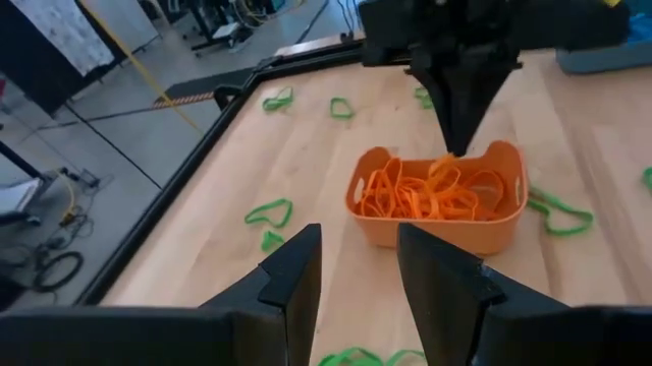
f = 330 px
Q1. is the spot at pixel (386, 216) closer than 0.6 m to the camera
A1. yes

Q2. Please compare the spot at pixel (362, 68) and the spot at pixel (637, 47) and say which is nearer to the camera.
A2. spot at pixel (637, 47)

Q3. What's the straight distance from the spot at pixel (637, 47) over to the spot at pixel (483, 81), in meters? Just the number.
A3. 0.301

